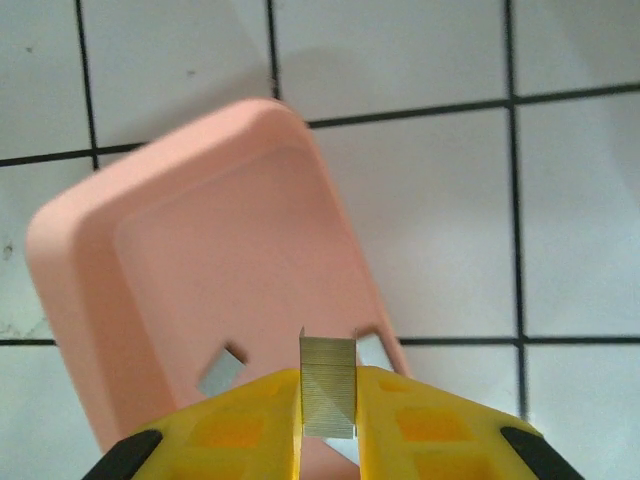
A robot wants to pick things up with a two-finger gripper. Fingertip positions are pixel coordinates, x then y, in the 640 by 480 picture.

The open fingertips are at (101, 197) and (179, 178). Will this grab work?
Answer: No

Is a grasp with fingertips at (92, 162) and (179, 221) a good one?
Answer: Yes

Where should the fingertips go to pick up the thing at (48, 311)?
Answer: [[135, 145], [137, 235]]

